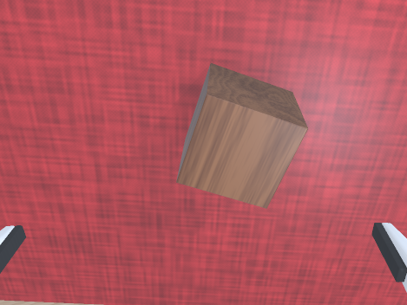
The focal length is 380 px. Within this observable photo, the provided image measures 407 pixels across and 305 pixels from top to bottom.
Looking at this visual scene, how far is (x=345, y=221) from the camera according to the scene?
0.267 metres

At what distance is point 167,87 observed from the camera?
0.226m

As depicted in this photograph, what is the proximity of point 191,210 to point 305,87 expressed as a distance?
116 mm

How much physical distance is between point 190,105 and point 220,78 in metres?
0.037

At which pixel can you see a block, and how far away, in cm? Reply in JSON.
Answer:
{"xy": [241, 137], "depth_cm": 18.2}

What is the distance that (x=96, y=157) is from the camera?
252mm

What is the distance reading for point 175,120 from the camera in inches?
9.30

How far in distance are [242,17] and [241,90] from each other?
4.2cm

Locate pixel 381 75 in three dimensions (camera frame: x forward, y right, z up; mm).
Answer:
(215, 103, 45)

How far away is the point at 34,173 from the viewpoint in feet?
0.856

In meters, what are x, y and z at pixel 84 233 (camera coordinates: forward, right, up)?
(0.285, -0.088, -0.061)

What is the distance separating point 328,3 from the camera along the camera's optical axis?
0.198m

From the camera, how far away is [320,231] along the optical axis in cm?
27.3

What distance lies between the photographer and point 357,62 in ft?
0.696
